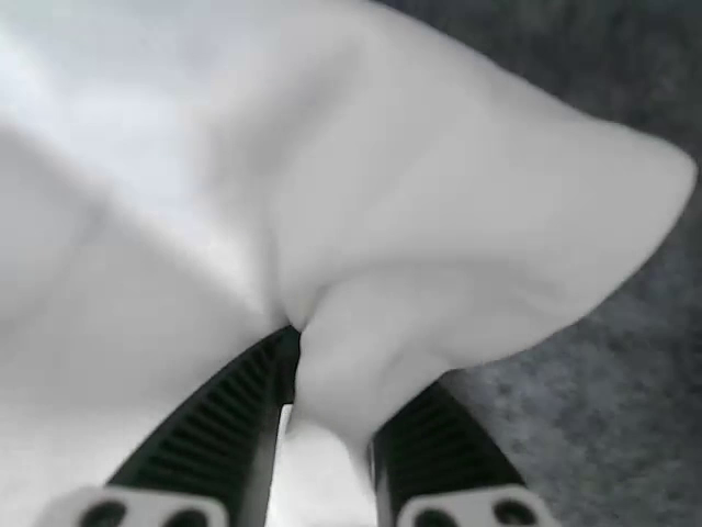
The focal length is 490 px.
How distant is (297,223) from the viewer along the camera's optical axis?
117mm

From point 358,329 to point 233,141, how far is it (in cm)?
5.2

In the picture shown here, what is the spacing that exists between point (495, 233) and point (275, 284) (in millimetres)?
56

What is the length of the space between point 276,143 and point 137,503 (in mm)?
72

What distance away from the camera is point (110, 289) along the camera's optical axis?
13.0cm

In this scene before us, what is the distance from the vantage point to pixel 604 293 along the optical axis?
117 millimetres

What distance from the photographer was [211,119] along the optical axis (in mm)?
107

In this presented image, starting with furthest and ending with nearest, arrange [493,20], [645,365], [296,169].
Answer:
1. [645,365]
2. [296,169]
3. [493,20]

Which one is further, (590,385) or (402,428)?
(590,385)

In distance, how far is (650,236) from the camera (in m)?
0.109

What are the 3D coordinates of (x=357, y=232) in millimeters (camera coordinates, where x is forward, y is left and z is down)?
(115, 1, -7)

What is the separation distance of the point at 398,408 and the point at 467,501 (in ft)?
0.108

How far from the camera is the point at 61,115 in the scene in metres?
0.109

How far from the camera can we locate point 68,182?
0.386 ft

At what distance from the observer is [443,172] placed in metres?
0.106

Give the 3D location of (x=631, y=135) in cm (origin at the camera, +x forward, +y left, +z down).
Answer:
(10.0, -5.4, -2.6)

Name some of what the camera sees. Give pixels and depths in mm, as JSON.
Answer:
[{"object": "white shirt", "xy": [330, 166], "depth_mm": 109}]

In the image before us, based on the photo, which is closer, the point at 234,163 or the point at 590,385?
the point at 234,163
